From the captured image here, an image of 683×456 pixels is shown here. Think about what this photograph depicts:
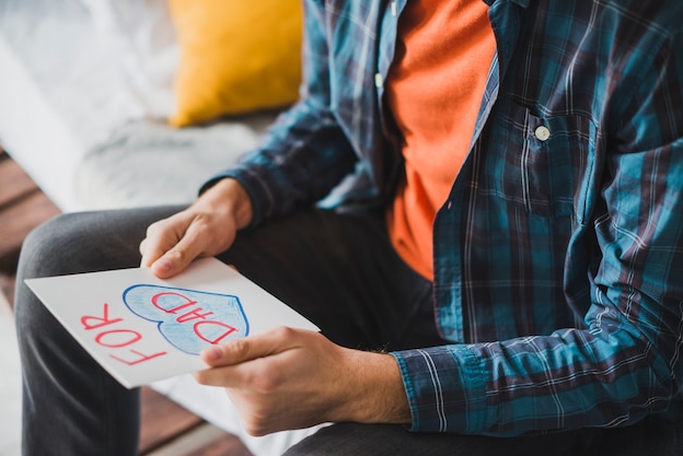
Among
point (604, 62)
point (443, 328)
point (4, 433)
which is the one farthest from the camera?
point (4, 433)

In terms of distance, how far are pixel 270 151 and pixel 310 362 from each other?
46 cm

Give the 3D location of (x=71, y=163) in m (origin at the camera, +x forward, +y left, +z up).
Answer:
(1.42, 0.50, 0.12)

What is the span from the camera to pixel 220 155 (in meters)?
1.42

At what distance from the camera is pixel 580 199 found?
806 millimetres

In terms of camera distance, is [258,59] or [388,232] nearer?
[388,232]

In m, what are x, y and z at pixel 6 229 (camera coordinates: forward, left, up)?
(1.42, 0.62, 0.00)

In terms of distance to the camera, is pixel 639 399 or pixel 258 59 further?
pixel 258 59

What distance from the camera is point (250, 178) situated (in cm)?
107

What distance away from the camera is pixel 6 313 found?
149 cm

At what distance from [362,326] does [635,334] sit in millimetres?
396

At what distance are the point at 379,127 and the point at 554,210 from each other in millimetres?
294

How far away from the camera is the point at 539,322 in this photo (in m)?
0.92

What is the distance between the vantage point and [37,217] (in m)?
1.45

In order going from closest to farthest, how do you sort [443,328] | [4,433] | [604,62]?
[604,62]
[443,328]
[4,433]

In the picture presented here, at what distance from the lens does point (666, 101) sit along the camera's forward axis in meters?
0.71

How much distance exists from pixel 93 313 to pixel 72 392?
0.23 m

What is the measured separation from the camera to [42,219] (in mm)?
1449

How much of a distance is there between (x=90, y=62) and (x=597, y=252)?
113cm

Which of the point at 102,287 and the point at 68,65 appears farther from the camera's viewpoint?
the point at 68,65

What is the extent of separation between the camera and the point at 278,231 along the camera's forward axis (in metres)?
1.08

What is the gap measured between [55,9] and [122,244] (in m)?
0.85

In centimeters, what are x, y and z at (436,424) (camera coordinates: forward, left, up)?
(78, -10, -20)
